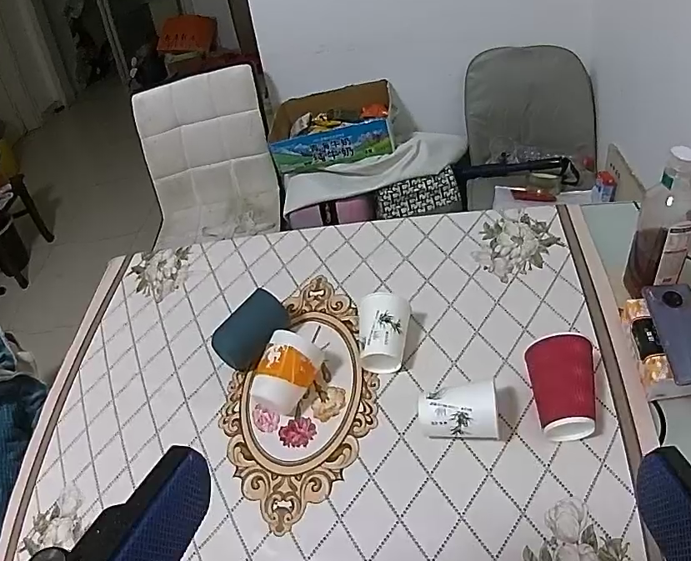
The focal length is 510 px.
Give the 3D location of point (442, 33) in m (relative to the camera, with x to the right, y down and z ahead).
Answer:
(0.257, -0.714, 1.337)

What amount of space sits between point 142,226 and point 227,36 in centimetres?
231.0

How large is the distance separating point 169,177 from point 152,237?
36.34 inches

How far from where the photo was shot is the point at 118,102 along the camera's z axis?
159.69 inches

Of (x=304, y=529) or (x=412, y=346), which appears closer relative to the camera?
(x=304, y=529)

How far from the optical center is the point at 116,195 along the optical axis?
277.8 cm

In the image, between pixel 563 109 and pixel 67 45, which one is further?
pixel 67 45

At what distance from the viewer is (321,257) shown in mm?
863

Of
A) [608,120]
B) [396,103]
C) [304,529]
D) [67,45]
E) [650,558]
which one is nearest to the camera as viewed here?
[650,558]

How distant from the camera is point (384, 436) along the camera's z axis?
60.0 cm

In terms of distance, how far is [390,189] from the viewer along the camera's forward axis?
139.4 cm

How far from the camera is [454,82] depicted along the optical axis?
1.431 metres

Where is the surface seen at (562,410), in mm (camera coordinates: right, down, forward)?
(237, 144, 516)

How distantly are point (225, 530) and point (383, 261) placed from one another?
47.6 centimetres

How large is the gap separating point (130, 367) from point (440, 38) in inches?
46.61

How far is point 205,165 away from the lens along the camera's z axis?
5.001ft

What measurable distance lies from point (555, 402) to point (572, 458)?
75 mm

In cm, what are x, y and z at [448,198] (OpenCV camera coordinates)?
(28.5, -23.2, 141.3)

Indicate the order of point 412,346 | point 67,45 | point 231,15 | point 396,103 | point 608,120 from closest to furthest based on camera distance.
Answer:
point 412,346 < point 608,120 < point 396,103 < point 231,15 < point 67,45

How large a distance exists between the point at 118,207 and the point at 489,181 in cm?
209.9

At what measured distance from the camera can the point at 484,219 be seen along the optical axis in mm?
859

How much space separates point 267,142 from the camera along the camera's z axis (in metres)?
1.479

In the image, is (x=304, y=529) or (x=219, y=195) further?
(x=219, y=195)
